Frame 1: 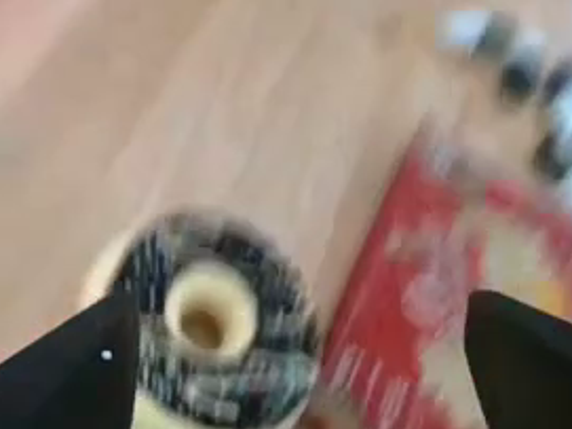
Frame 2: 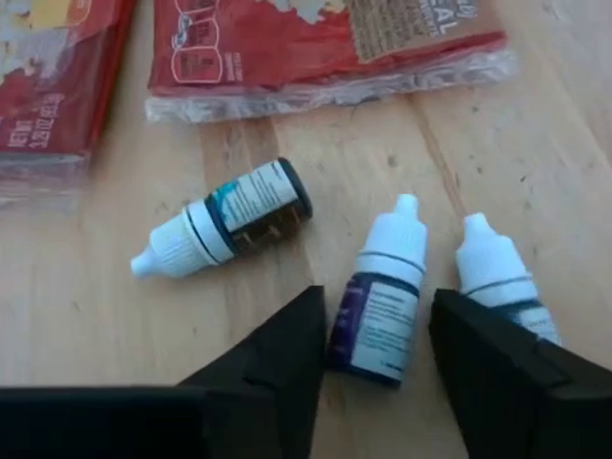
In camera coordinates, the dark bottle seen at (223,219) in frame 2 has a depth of 10.1 centimeters.
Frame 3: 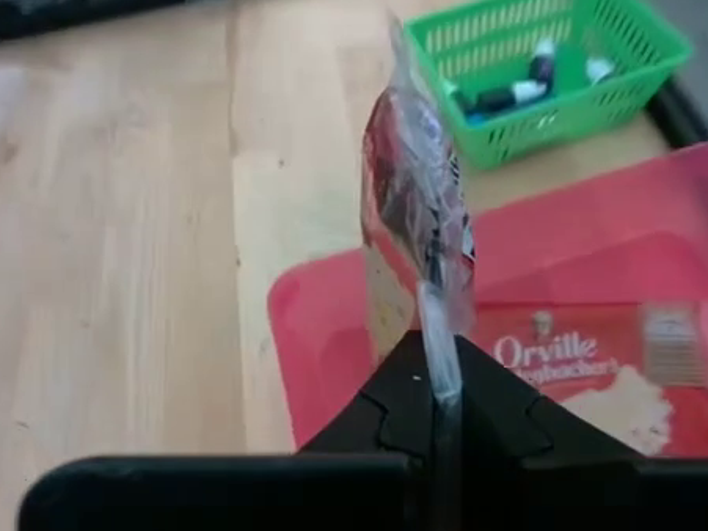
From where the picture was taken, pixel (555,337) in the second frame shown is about 8.7 centimeters away.
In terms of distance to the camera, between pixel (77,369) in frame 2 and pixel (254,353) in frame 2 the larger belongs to pixel (77,369) in frame 2.
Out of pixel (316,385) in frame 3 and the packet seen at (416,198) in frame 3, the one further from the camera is pixel (316,385) in frame 3.
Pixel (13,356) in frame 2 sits 11.1 centimeters from the camera.
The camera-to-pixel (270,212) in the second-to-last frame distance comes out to 10.0 centimeters.
